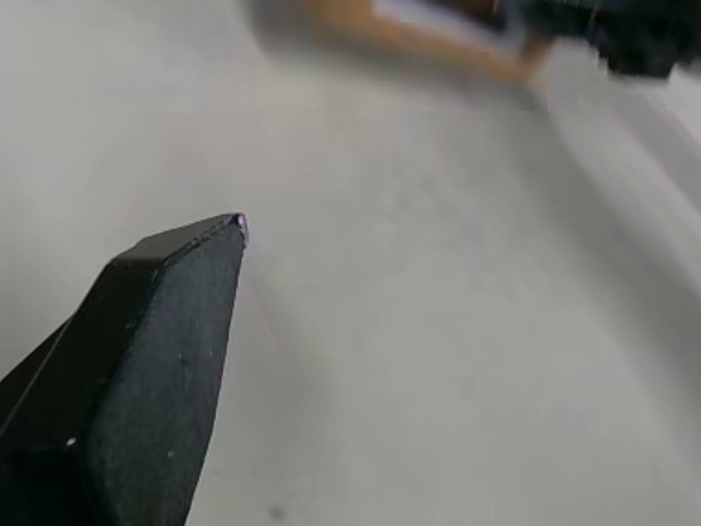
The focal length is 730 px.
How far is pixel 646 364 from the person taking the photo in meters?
0.286

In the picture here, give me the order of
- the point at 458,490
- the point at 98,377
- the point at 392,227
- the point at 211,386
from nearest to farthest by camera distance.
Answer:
the point at 98,377 → the point at 211,386 → the point at 458,490 → the point at 392,227

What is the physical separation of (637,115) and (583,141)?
3.38 inches

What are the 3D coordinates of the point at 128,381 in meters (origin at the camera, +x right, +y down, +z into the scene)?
(-0.020, 0.011, 0.070)

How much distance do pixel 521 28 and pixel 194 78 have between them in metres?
0.154

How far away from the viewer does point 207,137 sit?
0.233 meters

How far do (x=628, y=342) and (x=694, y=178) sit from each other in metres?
0.184

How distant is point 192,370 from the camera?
0.286 ft

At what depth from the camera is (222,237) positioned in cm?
9.8

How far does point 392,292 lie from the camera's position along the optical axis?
0.237 m

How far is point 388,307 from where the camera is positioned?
23.3cm

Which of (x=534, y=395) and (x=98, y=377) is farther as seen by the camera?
(x=534, y=395)

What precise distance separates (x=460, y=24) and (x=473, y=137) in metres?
0.049

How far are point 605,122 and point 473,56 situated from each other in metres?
0.122

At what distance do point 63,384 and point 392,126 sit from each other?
233 mm

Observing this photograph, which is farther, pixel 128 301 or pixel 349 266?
pixel 349 266

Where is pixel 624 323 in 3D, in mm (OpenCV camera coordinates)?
(113, 25, 294)

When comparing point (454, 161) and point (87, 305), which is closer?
point (87, 305)

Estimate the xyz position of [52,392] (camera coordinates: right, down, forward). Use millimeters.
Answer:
(-26, 11, 67)

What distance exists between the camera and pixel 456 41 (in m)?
0.304

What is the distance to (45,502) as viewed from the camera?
0.213ft

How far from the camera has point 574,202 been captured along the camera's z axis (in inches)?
12.91

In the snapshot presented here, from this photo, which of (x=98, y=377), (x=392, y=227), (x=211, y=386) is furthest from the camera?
(x=392, y=227)
